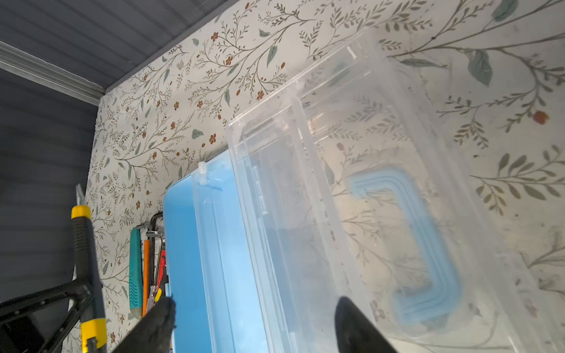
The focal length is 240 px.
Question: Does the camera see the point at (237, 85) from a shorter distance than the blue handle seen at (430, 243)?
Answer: no

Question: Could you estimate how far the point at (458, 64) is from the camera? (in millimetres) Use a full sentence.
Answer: Seen from the camera, the point at (458, 64) lies at a depth of 249 mm.

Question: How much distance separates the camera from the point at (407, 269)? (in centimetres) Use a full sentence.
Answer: Measured from the camera, the point at (407, 269) is 23.9 cm away.

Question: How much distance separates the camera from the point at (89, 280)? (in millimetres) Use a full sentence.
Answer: The point at (89, 280) lies at roughly 201 mm from the camera.

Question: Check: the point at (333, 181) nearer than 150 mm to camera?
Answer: no

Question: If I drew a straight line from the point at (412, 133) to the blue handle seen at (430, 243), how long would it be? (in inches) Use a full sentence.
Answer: The segment joining the point at (412, 133) and the blue handle seen at (430, 243) has a length of 3.9 in.

